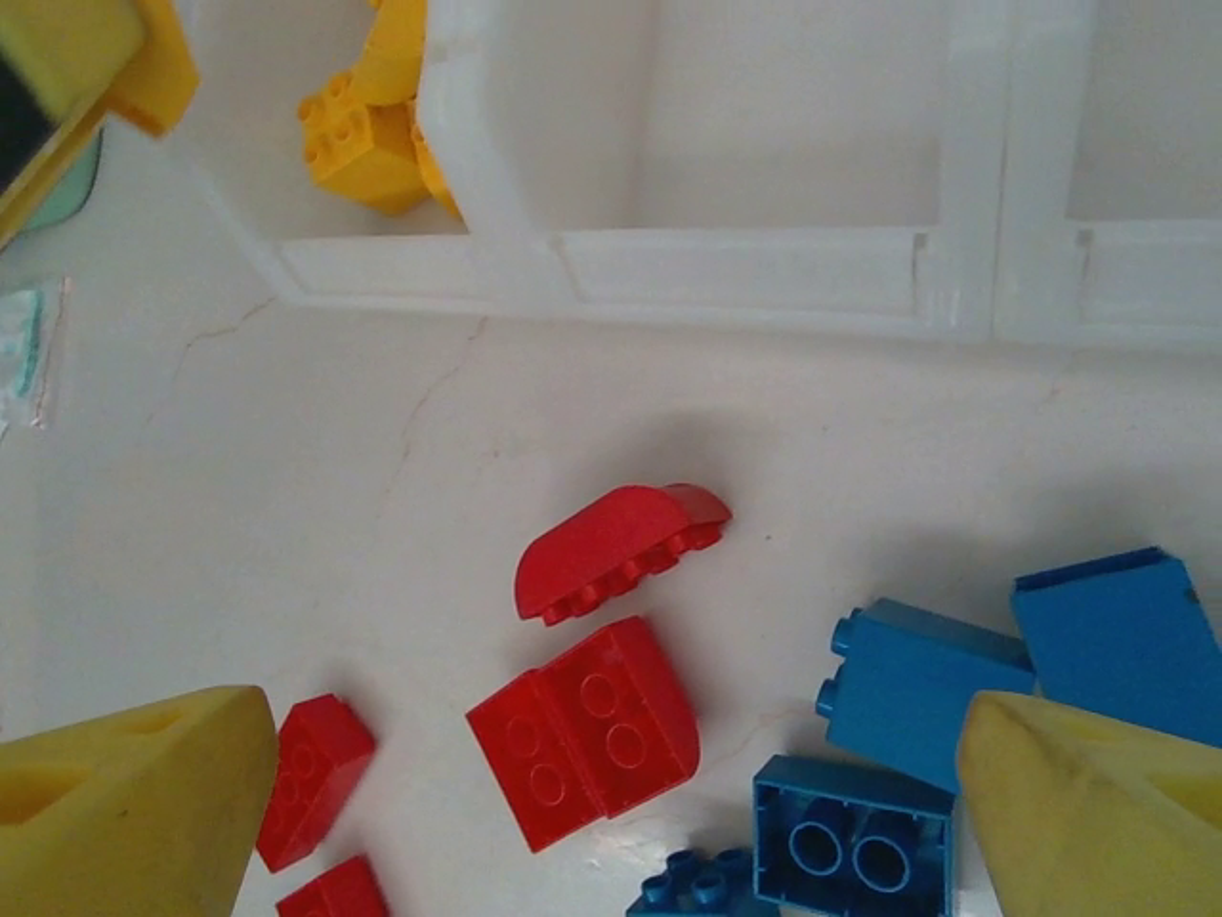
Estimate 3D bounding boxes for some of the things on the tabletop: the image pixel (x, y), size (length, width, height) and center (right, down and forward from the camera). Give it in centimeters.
red toy brick: [598, 554]; [6.4, 2.4, 3.2]; [0.4, 2.6, 22.3] cm
red toy brick: [606, 728]; [6.8, 4.7, 2.5]; [-0.5, 8.4, 23.1] cm

